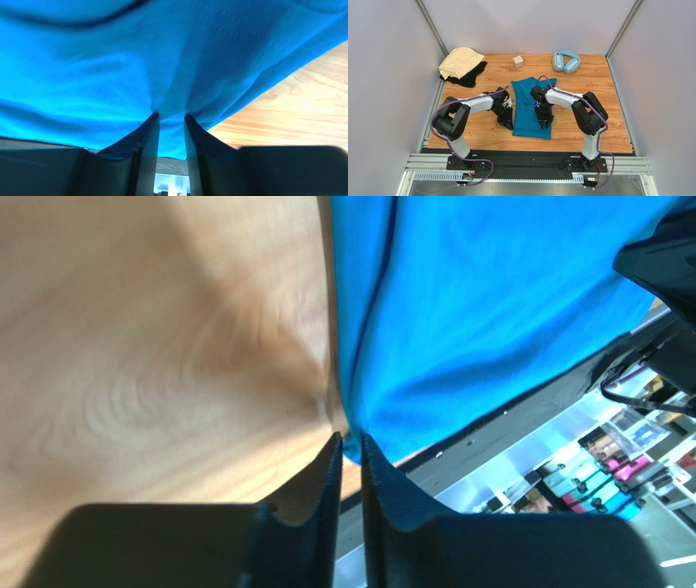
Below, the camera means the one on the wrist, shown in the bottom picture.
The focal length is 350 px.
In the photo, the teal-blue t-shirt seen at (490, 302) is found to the right of the gripper.
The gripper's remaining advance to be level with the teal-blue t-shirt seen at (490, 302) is 0.04 metres.
